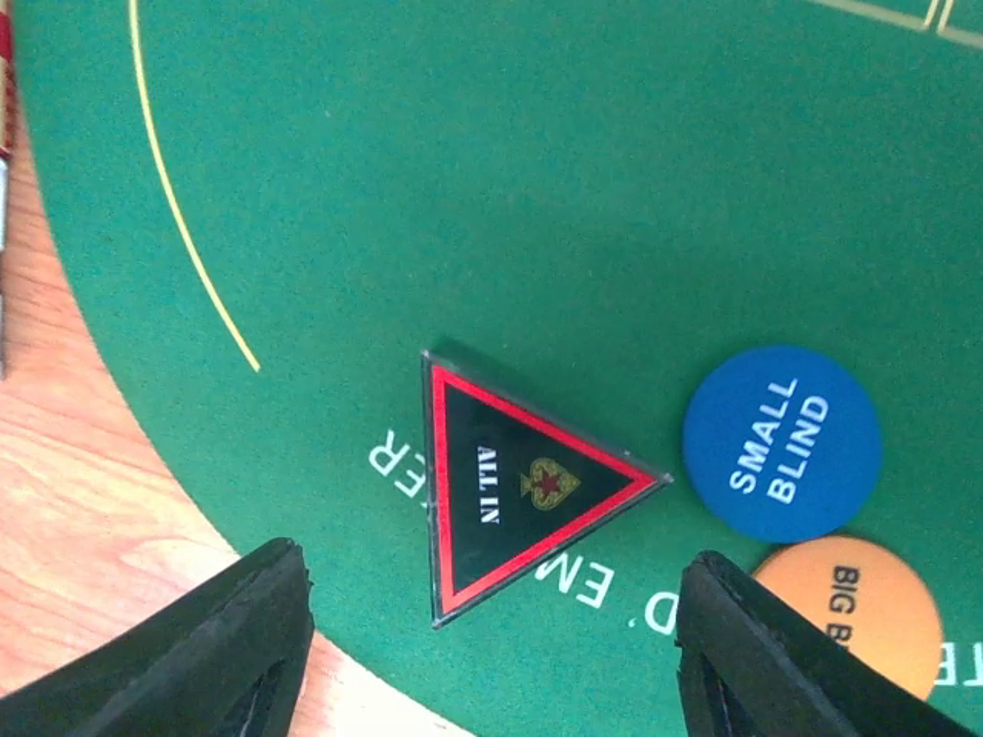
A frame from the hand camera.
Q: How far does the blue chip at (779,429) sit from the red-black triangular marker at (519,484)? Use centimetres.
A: Approx. 6.6 cm.
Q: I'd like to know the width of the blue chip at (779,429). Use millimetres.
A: Approx. 48 mm.
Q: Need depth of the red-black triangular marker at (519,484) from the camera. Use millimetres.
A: Approx. 143 mm.
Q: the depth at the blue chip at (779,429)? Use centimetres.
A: Approx. 14.8 cm.
